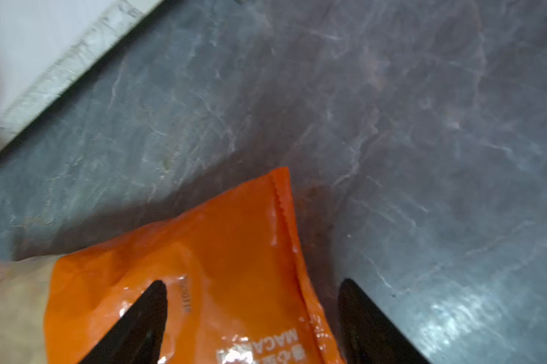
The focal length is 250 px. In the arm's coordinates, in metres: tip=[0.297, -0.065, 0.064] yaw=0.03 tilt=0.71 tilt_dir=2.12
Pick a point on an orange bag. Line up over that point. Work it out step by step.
Orange bag: pixel (246, 328)
Spot straight below the gripper: (266, 275)
Error right in the image ≈ -0.010 m
Error up in the image ≈ -0.023 m
Image right, in the arm's axes = (cos(yaw), sin(yaw)) = (cos(0.03), sin(0.03)) = (1.000, 0.030)
Image up, in the arm's axes = (-sin(yaw), cos(yaw)) = (-0.030, 1.000)
Move = error right × image right + error up × image up = -0.010 × (1.000, 0.030) + (-0.023) × (-0.030, 1.000) = (-0.009, -0.023) m
Goal = tip + move = (0.297, -0.065) + (-0.009, -0.023) = (0.288, -0.088) m
Distance to move = √((-0.009)² + (-0.023)²) = 0.025 m
Lined up already (within 0.02 m)? 0.025 ≥ 0.02, so no
